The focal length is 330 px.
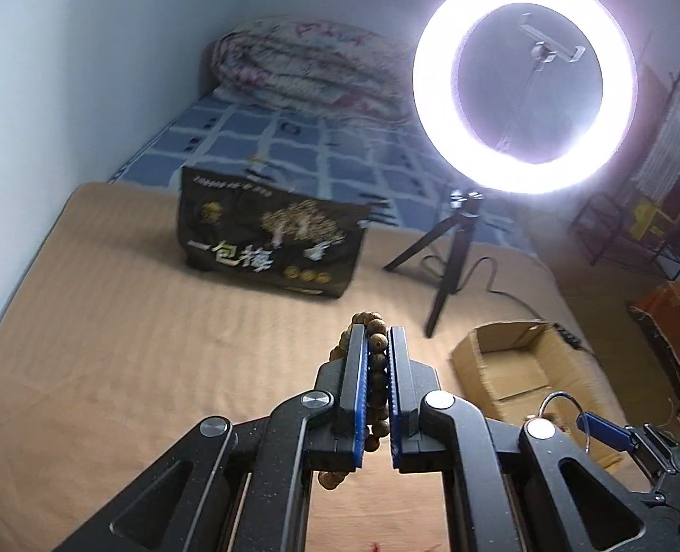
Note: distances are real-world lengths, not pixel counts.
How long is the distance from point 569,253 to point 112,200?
200.0 centimetres

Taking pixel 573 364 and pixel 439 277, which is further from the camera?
pixel 439 277

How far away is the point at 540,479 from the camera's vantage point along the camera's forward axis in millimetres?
45

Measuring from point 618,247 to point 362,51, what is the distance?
235.6 centimetres

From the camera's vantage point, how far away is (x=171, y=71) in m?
0.635

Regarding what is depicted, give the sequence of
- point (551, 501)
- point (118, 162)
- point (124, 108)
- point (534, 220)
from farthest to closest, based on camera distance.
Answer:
point (534, 220), point (118, 162), point (124, 108), point (551, 501)

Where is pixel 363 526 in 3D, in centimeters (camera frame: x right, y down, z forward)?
(1.4, 23.5, 24.2)

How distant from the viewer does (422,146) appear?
106.8 cm

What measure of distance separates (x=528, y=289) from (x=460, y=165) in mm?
384

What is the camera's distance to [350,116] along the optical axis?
100.8 centimetres

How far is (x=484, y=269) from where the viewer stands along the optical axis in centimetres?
59.5

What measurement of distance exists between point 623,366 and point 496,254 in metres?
1.005

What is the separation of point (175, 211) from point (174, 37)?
49.2cm

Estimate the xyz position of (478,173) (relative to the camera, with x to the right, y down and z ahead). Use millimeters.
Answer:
(154, -114, 333)

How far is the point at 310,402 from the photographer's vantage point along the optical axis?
0.255ft

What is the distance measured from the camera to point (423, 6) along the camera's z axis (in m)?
0.992

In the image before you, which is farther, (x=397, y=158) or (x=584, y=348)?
(x=397, y=158)

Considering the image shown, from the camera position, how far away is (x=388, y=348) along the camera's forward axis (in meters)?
0.110

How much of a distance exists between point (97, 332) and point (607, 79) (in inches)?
25.07

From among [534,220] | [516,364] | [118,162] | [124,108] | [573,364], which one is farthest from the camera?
[534,220]

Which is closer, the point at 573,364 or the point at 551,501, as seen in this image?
the point at 551,501

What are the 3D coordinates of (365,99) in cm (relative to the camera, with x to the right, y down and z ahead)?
(7.4, -57.8, 97.1)

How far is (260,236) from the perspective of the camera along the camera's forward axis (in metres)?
0.386
